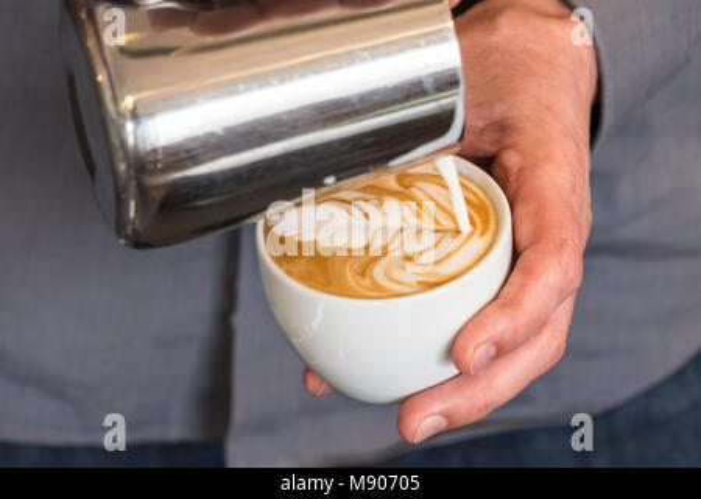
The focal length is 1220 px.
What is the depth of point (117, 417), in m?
0.594
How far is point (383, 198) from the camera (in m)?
0.477
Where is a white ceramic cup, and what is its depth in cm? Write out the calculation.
Location: (387, 325)
Opposite edges: (299, 353), (508, 272)
Size in pixels = √((508 − 299)² + (353 − 272)²) = 224 px
Actual size ≈ 7.9 cm
Depth = focal length × actual size ÷ size in pixels = 1220 × 7.9 ÷ 224 = 43.0 cm
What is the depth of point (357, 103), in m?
0.379
